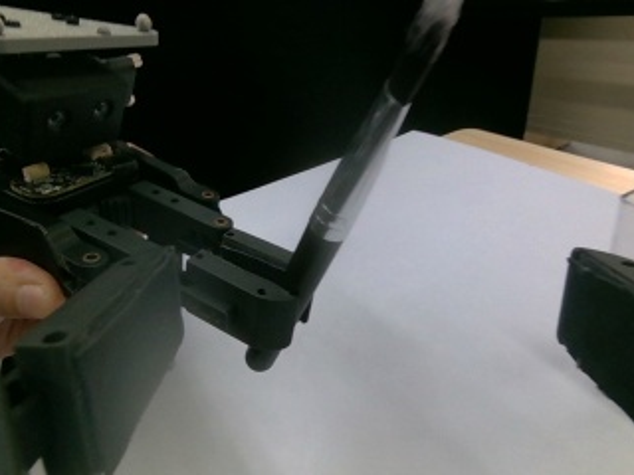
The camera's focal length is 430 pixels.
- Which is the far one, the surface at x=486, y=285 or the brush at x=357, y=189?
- the surface at x=486, y=285
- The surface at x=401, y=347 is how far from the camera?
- 27.3cm
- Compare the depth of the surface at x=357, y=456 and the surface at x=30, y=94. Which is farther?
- the surface at x=357, y=456
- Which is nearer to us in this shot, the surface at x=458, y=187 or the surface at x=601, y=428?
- the surface at x=601, y=428
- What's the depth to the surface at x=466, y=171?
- 46.9cm
